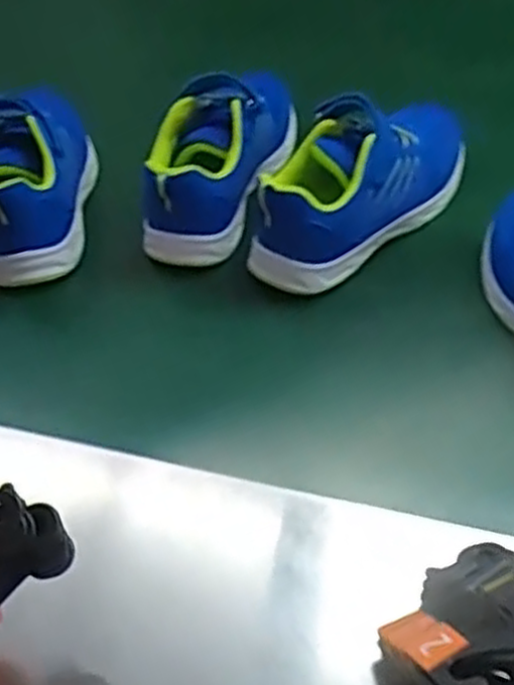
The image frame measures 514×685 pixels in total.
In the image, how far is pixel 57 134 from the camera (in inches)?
26.95

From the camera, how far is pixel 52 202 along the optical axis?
617 mm

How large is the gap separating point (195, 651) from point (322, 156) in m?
1.138

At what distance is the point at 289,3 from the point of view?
1.006 m

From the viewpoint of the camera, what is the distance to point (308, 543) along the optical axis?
4.895 feet

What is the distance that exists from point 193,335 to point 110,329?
75mm

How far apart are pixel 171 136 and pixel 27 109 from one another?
118mm

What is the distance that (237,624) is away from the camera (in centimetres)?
148.8

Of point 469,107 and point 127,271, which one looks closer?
point 127,271

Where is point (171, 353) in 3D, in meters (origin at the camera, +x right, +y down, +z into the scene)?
(-0.069, 0.009, 0.647)

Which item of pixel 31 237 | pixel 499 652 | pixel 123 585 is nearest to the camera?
pixel 499 652

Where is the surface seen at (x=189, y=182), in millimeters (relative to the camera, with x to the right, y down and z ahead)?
(-49, -115, 586)

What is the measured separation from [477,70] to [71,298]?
0.665m

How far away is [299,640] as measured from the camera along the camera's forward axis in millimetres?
1465

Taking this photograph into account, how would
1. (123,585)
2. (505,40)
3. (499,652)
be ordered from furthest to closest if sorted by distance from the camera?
(123,585)
(505,40)
(499,652)

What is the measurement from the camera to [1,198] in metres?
0.579

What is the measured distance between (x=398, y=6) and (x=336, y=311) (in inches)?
22.61

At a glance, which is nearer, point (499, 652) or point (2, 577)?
point (499, 652)

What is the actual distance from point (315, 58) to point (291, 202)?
1.932ft

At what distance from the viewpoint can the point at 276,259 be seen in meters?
0.581

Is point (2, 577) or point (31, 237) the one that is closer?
point (2, 577)

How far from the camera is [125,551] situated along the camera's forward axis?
1.477 m

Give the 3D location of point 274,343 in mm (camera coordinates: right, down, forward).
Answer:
(14, 1, 620)
